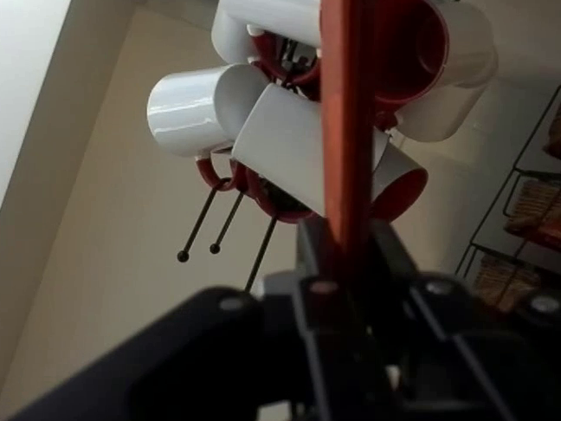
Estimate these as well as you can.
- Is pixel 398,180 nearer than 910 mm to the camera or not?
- Yes
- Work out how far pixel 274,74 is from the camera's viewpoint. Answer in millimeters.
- Roughly 609 mm
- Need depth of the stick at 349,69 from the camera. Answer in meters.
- Roughly 0.139 m
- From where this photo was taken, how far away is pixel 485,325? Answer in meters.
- Roughly 0.114 m
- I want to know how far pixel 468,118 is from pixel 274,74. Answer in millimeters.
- Roughly 707 mm
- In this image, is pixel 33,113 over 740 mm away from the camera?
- Yes
